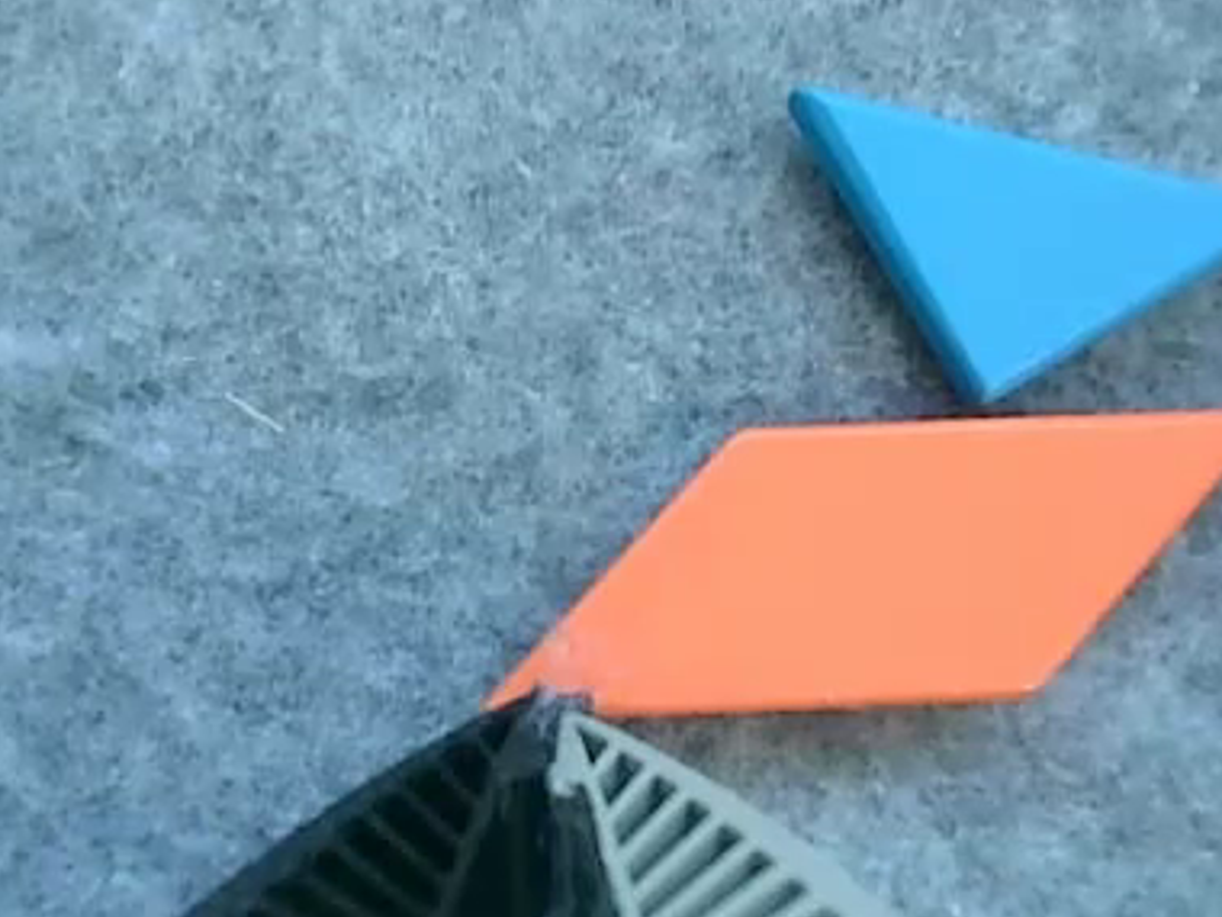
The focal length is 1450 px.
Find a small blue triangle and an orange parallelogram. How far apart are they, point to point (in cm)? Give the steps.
Small blue triangle: at (1017, 246), depth ≈ 13.0 cm
Orange parallelogram: at (840, 567), depth ≈ 12.7 cm
Difference in the image plane ≈ 3.3 cm
Depth difference = 13.0 - 12.7 = 0.3 cm
Distance = sqrt(difference in the image plane^2 + depth difference^2) = sqrt(3.3^2 + 0.3^2) = 3.3 cm
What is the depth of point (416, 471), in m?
0.137
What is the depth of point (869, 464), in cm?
12.8
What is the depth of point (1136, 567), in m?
0.127
